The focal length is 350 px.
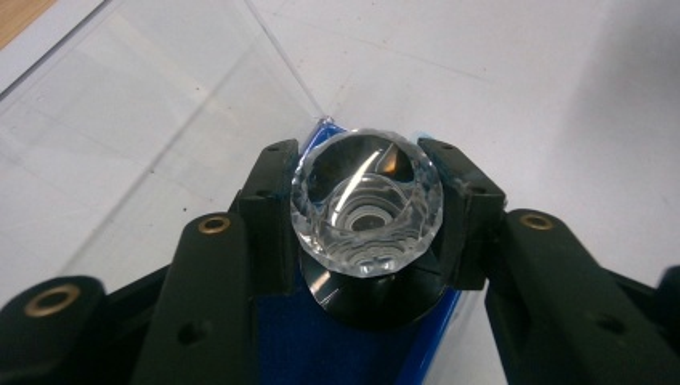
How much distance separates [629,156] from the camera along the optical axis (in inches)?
6.11

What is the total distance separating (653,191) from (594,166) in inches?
0.96

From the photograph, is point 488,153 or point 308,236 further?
point 488,153

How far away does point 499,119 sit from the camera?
16.9 centimetres

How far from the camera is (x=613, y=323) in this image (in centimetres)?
5.4

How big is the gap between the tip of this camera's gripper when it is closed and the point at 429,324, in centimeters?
5.9

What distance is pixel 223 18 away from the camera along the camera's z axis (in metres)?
0.216

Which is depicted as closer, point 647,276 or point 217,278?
point 217,278

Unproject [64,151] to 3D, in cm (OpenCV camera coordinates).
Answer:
(-14.9, -2.2, 18.6)

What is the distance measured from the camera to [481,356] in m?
0.129

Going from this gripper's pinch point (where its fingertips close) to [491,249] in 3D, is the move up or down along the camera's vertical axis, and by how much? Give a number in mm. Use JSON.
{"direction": "down", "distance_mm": 18}

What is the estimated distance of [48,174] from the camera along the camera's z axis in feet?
0.595

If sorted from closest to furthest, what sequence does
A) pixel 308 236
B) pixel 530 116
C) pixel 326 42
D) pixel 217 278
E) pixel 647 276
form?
pixel 217 278 → pixel 308 236 → pixel 647 276 → pixel 530 116 → pixel 326 42

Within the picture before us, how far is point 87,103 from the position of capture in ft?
0.651

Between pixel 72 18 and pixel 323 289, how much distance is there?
25.8cm

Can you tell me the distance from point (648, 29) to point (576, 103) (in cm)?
6.4

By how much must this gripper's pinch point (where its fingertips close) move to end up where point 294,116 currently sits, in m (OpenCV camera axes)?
(-0.029, -0.035, 0.073)

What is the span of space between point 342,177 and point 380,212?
14 mm

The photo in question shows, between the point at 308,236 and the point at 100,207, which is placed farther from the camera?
the point at 100,207

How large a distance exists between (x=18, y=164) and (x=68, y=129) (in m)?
0.030

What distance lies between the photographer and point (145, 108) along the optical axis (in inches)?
7.59

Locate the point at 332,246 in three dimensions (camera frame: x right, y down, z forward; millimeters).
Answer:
(-2, 13, 88)

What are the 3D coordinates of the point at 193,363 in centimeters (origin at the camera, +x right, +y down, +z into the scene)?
(-2.0, 2.3, 4.7)

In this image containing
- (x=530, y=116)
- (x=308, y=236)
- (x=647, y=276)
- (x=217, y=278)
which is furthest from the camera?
(x=530, y=116)

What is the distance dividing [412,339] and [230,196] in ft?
0.337

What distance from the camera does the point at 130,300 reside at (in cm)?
6.9

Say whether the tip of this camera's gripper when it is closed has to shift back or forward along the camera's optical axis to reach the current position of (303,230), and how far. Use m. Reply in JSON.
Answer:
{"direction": "back", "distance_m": 0.019}
